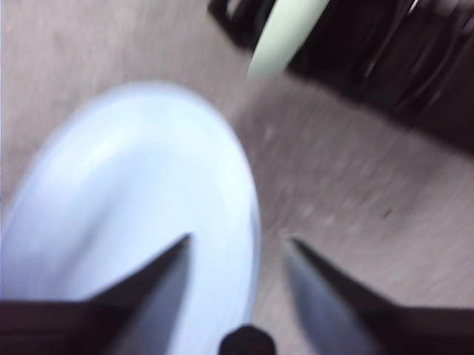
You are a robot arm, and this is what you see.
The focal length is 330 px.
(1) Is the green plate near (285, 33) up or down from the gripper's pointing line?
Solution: up
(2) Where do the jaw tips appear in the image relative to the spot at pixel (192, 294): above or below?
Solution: above
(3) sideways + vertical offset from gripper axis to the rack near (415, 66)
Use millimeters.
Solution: 163 mm right / 54 mm up
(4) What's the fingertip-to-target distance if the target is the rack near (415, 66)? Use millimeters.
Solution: 277 mm
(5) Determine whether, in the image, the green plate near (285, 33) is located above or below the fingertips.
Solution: above
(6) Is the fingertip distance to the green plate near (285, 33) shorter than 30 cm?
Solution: yes
